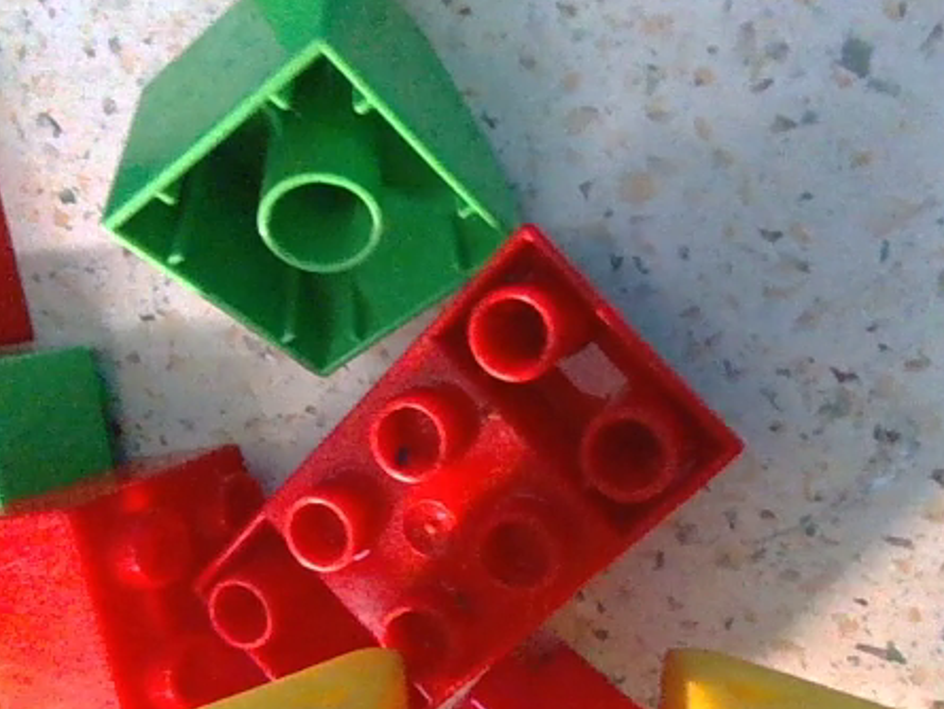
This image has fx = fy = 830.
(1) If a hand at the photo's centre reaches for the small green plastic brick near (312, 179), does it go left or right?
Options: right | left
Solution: left
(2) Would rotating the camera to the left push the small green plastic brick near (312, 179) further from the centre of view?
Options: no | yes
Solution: no
